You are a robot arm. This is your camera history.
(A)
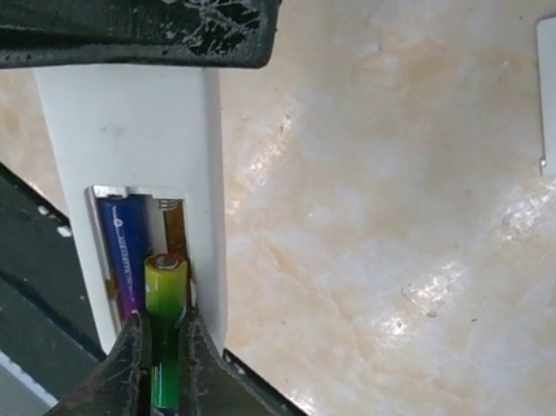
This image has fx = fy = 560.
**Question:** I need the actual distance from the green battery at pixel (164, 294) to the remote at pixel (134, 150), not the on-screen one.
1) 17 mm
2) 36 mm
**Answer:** 2)

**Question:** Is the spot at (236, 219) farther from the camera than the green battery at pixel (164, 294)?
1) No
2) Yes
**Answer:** 2)

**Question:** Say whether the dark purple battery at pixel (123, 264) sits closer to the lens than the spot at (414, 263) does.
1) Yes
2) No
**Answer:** 1)

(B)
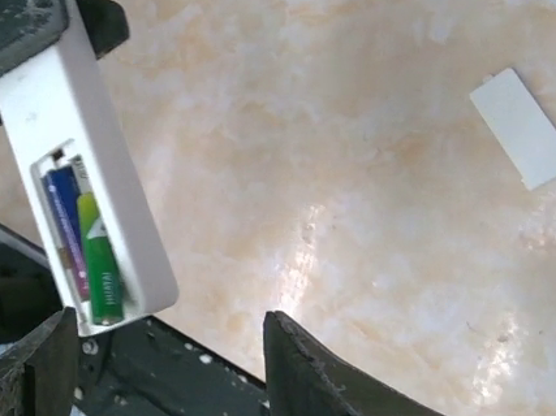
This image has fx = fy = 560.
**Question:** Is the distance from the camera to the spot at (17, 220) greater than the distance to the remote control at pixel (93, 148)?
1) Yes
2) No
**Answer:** 1)

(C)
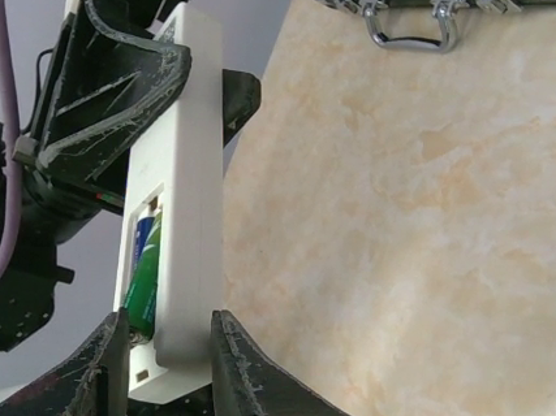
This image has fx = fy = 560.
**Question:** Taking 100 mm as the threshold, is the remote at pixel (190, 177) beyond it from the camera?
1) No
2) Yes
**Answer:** 2)

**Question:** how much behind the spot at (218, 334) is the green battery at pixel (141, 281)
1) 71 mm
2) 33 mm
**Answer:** 2)

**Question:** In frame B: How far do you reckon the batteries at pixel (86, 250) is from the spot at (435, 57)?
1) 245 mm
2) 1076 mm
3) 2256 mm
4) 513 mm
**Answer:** 1)

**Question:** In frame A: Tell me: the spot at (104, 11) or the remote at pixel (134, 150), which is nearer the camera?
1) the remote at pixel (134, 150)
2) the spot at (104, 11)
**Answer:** 2)

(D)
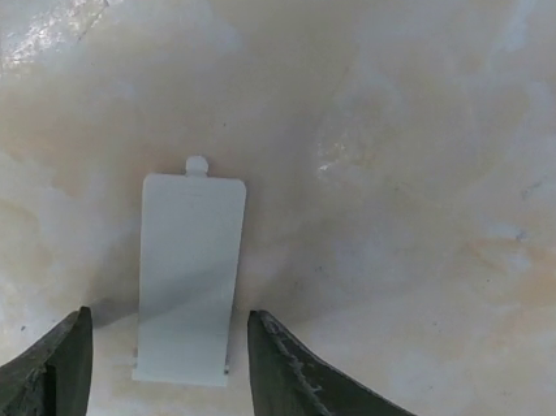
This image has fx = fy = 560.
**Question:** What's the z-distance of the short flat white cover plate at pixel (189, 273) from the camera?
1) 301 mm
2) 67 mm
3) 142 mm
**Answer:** 3)

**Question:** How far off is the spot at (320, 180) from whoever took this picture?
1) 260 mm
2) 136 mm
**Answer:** 2)

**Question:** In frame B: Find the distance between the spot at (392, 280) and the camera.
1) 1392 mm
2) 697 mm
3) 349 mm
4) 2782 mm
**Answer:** 3)

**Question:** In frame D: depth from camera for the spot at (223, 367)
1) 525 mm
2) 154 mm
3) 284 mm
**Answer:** 2)

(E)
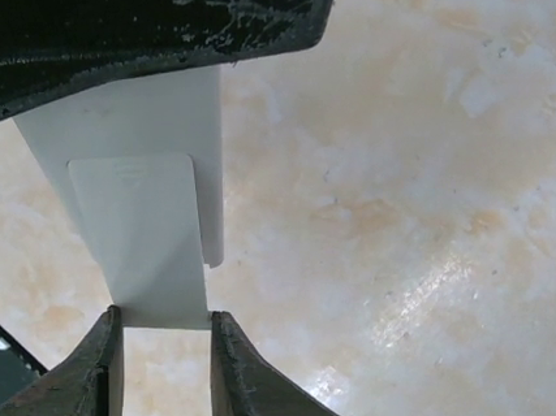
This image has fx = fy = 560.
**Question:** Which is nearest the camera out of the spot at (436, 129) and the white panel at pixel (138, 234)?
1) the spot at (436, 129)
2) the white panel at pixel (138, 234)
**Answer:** 2)

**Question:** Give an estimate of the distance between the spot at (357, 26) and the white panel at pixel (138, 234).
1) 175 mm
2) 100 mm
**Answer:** 1)

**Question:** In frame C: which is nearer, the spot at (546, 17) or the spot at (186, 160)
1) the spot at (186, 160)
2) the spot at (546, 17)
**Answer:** 1)

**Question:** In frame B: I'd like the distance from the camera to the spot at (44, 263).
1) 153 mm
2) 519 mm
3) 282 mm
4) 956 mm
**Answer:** 2)

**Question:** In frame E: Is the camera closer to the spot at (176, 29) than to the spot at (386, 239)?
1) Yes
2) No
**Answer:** 1)

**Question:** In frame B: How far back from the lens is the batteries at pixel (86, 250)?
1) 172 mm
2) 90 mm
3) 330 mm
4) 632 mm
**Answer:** 1)

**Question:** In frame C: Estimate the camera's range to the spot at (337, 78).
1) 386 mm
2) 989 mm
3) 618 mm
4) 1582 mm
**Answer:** 3)

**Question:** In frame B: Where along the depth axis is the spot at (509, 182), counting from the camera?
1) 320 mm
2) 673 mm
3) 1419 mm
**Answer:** 1)

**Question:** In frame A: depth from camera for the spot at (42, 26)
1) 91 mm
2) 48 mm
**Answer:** 1)

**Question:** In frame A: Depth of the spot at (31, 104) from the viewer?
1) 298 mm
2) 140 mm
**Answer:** 1)

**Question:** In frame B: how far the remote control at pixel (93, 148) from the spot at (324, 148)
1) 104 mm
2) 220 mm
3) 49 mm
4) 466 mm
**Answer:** 2)

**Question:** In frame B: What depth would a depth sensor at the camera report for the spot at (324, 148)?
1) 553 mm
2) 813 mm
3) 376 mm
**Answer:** 3)

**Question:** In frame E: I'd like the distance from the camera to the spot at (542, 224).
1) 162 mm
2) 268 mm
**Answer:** 2)

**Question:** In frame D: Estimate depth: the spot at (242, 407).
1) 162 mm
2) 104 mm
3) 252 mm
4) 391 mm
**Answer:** 1)

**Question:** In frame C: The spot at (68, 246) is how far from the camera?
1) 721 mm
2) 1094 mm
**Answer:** 1)

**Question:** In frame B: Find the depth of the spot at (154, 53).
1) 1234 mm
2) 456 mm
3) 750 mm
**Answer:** 2)

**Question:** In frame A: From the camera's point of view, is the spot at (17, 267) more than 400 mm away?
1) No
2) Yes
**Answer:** 1)

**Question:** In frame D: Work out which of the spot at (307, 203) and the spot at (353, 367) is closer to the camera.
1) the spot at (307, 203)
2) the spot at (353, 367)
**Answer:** 1)

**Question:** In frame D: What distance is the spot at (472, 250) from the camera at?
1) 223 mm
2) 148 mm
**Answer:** 2)

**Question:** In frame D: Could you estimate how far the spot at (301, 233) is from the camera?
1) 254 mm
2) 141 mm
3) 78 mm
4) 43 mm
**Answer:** 2)

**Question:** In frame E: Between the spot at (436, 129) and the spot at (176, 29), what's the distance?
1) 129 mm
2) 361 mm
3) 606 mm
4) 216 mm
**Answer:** 4)

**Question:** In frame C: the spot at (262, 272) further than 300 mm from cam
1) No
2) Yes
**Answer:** 2)

